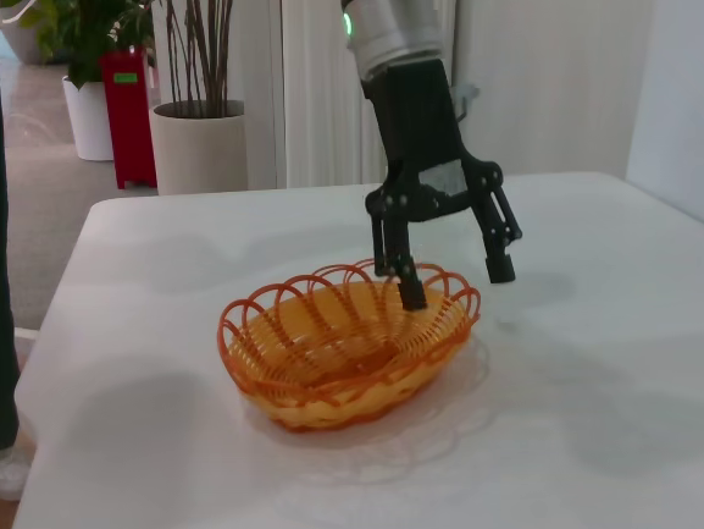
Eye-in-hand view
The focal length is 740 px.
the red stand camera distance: 306 cm
